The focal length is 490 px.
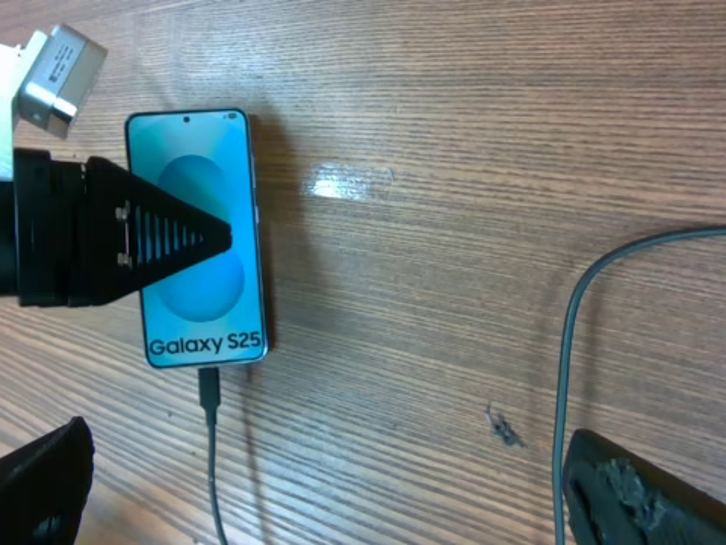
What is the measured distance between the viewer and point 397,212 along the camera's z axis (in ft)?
0.824

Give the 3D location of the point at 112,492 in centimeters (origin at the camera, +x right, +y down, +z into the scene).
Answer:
(-18.6, 16.4, 35.1)

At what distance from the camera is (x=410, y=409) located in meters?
0.256

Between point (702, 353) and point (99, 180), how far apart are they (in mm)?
262

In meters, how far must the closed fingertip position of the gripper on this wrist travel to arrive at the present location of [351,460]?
0.190

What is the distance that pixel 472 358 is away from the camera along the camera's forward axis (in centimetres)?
24.2

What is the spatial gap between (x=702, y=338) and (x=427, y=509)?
0.492 feet

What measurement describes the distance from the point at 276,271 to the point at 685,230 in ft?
0.645

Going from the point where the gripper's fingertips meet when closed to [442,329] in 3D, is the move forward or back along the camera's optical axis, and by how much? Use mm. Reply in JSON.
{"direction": "forward", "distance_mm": 152}

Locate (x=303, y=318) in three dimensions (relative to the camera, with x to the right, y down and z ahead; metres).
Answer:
(-0.034, 0.026, 0.277)

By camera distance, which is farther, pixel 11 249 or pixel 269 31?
pixel 269 31

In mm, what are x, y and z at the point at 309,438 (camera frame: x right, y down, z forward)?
(-31, 95, 281)

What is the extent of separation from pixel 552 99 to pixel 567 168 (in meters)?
0.031

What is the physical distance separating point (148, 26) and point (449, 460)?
0.318 meters

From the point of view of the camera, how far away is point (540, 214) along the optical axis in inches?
8.88

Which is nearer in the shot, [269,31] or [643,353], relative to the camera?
[643,353]

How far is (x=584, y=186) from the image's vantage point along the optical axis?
8.58 inches

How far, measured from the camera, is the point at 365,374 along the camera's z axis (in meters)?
0.264

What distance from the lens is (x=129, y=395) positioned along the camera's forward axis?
0.336 meters

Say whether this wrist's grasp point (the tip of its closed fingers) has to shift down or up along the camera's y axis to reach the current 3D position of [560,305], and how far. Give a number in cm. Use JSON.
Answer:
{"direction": "up", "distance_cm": 2.0}

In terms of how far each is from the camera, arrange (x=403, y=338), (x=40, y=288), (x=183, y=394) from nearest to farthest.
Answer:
1. (x=40, y=288)
2. (x=403, y=338)
3. (x=183, y=394)

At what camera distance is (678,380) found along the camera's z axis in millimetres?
210

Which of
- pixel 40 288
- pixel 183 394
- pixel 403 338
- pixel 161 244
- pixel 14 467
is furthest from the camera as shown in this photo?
pixel 183 394

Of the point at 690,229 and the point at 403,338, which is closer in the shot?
the point at 690,229

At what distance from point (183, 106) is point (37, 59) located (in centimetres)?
9.7

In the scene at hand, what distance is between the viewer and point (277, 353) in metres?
0.285

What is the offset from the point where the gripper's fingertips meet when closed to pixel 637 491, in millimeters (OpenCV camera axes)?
(48, -2, -19)
